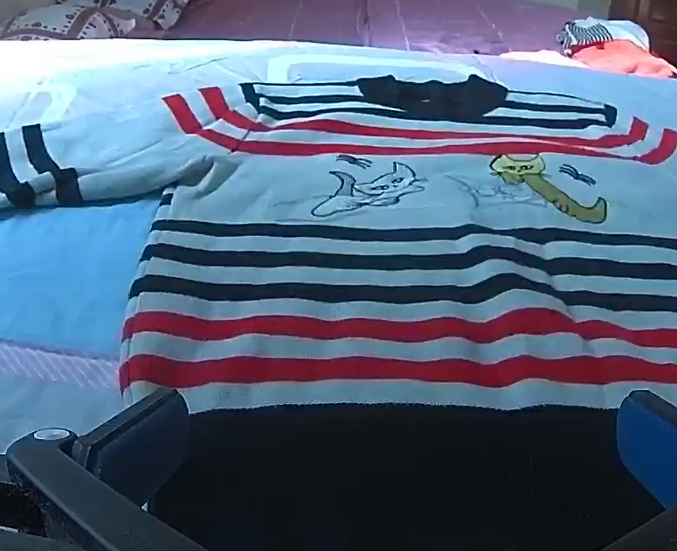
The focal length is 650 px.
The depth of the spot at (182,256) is 16.3 in.
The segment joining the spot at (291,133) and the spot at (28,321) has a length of 11.8 in.
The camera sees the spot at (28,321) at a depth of 14.2 in.
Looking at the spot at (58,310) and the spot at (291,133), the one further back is the spot at (291,133).
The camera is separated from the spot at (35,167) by 20.0 in.
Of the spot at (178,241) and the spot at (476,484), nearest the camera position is the spot at (476,484).
